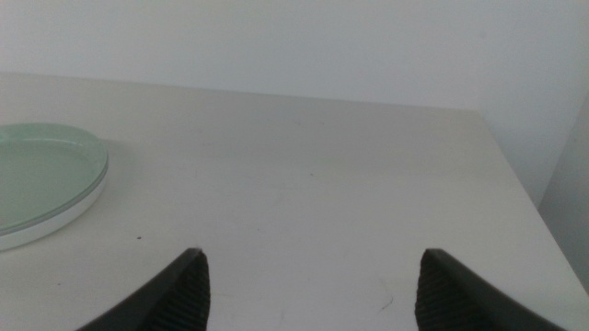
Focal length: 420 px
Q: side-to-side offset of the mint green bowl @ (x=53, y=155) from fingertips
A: My estimate is 0.27 meters to the left.
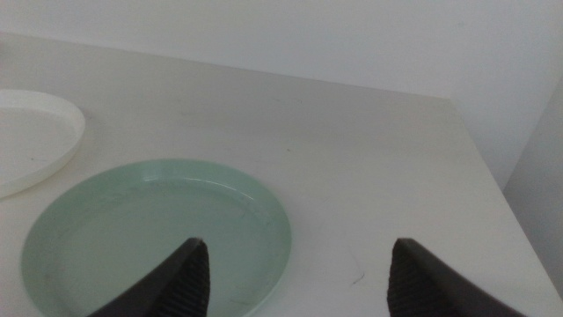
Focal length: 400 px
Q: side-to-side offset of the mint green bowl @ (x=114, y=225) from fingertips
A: My estimate is 0.14 meters to the left.
